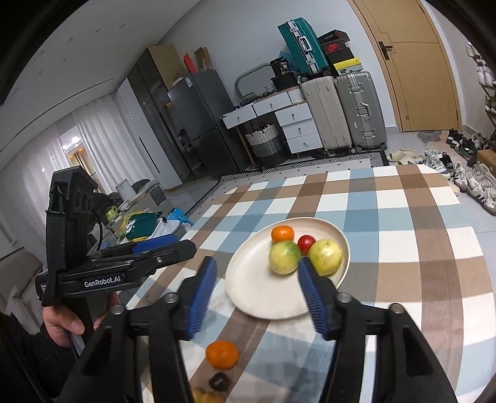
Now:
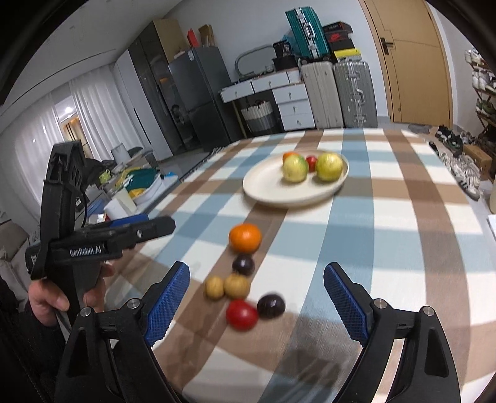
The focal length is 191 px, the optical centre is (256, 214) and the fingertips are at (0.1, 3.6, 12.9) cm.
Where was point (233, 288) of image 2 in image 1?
out of view
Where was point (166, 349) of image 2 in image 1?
out of view
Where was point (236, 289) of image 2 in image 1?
out of view
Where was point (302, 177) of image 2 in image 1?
[292, 270]
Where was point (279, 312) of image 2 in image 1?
out of view
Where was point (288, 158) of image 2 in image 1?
[275, 249]
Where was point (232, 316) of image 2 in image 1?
out of view
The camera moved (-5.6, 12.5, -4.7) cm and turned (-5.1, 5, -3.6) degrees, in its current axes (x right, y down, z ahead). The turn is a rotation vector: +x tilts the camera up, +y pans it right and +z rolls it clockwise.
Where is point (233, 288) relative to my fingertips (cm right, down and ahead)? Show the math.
Same point in image 1: out of view, so can't triangulate
Depth by eye ~ 18.5 cm
Right of the camera ~ -2.4 cm
Down from the camera ~ 7.6 cm
Offset = (right, down, depth) - fingertips = (-2.4, 7.6, 18.5) - (0.1, 3.6, 12.9) = (-2.5, 4.0, 5.6) cm
Between the fingers? no
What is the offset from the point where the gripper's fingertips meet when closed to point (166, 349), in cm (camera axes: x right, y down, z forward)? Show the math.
Same point in image 1: out of view, so can't triangulate
Depth by eye ~ 16.0 cm
Right of the camera ~ -10.4 cm
Down from the camera ~ 15.6 cm
Offset = (right, down, depth) - fingertips = (-10.4, 15.6, 16.0) - (0.1, 3.6, 12.9) = (-10.5, 12.0, 3.1) cm
Between the fingers? no
